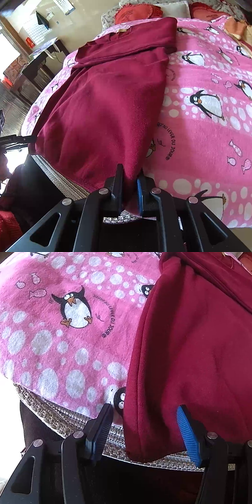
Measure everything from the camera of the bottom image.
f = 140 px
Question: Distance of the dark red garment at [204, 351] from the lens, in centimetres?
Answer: ~15.2cm

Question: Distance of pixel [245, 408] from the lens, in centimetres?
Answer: ~15.0cm

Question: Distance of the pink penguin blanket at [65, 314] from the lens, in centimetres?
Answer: ~12.3cm

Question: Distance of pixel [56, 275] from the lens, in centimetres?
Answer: ~12.5cm

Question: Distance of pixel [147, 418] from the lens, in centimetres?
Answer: ~11.1cm

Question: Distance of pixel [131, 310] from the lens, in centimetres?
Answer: ~15.2cm

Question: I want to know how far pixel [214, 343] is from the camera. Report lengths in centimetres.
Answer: ~16.0cm

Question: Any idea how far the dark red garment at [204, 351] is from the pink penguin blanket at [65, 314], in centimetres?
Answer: ~16.2cm

